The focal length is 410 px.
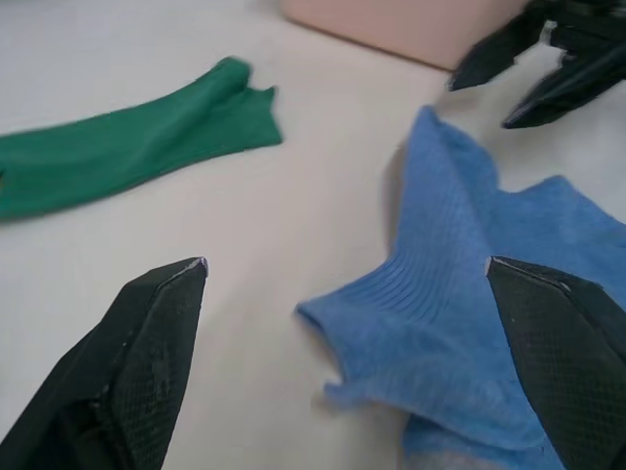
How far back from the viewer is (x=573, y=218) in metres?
0.232

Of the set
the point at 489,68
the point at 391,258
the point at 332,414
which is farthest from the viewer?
the point at 489,68

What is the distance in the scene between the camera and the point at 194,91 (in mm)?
284

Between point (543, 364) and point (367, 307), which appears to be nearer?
point (543, 364)

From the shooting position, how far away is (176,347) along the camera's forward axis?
0.079 m

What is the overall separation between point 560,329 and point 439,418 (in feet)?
0.298

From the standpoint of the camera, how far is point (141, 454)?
0.062m

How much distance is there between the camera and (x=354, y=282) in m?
0.192

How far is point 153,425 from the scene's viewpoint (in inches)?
2.63

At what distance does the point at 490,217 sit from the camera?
22.6 centimetres

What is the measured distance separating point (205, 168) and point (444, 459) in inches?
7.57

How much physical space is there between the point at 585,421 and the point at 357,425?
99 mm

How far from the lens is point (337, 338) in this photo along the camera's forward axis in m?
0.173

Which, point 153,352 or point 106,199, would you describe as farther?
point 106,199

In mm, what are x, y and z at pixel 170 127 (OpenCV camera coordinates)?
(-90, -67, 256)

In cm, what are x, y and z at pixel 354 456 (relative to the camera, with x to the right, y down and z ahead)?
(1.5, 7.9, 14.6)

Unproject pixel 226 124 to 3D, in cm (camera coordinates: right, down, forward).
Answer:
(-5.8, -7.3, 27.2)

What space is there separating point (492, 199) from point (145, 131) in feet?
0.703

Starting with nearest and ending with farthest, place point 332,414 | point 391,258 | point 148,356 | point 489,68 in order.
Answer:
point 148,356 < point 332,414 < point 391,258 < point 489,68

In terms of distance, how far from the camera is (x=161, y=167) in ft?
0.779

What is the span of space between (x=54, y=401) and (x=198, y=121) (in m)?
0.238

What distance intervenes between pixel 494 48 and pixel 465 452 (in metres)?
0.240
